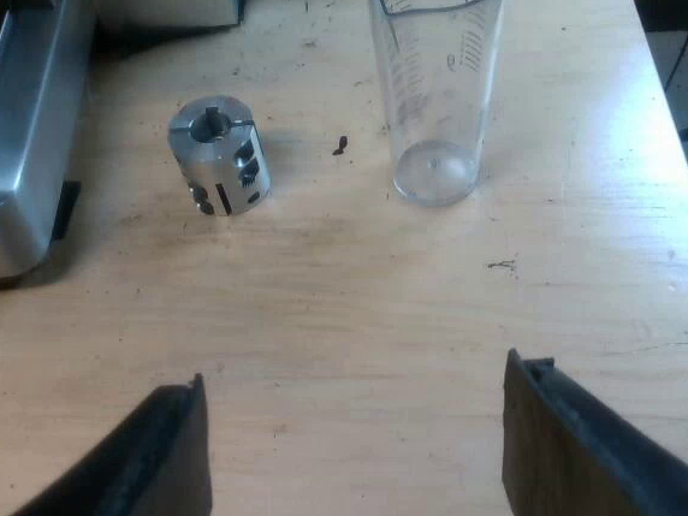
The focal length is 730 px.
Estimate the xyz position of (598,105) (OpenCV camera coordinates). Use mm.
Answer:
(131, -78, 383)

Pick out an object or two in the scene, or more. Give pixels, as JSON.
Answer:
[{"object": "measuring glass", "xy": [433, 84]}]

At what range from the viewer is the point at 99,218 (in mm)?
370

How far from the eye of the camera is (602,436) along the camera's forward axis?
92 mm

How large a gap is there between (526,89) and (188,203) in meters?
0.187

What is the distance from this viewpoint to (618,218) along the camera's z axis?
34.1 cm

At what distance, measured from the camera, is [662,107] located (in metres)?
0.378

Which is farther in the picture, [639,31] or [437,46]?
[639,31]

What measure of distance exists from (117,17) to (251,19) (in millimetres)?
77

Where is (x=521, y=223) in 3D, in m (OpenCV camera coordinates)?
(0.083, -0.016, 0.345)

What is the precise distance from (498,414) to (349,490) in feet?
0.217

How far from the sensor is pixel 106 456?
89mm

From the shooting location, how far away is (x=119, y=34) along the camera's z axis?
17.30 inches

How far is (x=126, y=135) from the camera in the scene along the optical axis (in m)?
0.402

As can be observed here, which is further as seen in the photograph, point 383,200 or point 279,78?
point 279,78

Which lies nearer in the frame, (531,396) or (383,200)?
(531,396)

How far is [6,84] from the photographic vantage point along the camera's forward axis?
1.138ft

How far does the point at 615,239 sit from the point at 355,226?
0.118m
